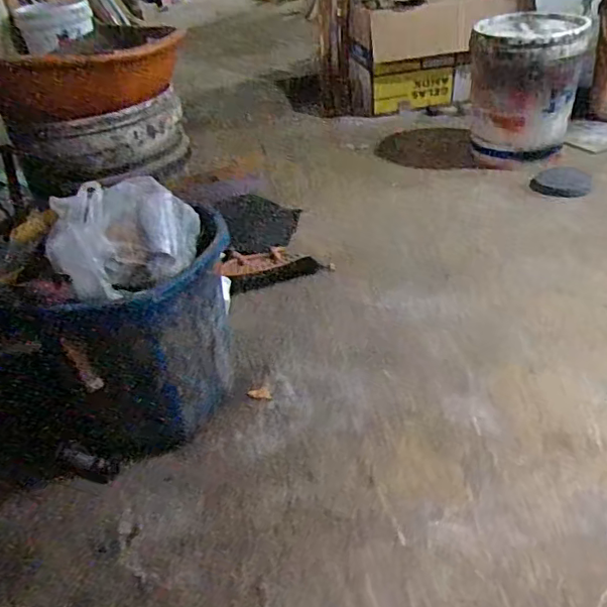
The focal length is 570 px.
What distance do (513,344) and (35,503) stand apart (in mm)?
817

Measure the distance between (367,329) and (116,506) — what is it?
20.85 inches

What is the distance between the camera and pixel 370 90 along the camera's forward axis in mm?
2035

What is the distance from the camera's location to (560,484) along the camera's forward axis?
2.622 feet

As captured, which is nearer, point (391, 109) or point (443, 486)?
point (443, 486)

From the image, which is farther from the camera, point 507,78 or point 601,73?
point 601,73

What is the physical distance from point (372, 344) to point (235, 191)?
0.50 m

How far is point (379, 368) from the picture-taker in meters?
1.01

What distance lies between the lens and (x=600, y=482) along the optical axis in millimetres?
798

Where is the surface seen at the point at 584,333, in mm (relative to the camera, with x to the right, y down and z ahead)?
(507, 54, 1043)

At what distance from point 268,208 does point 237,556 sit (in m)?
0.84

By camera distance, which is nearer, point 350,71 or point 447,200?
point 447,200

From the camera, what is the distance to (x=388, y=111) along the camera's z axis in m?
2.04

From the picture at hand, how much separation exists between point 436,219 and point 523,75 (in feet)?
1.36

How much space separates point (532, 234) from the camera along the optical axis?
134.8 cm

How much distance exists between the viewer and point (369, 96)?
2.05m

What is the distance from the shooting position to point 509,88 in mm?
1450

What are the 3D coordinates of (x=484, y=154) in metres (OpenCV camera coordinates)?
(0.545, -0.448, 1.728)

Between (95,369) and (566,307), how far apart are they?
0.86 metres

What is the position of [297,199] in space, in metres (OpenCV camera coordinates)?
(-0.015, -0.277, 1.517)

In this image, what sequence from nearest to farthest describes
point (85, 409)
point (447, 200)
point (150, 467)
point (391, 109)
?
point (85, 409)
point (150, 467)
point (447, 200)
point (391, 109)

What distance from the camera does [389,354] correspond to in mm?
1040

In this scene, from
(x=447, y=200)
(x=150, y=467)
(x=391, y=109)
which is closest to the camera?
(x=150, y=467)
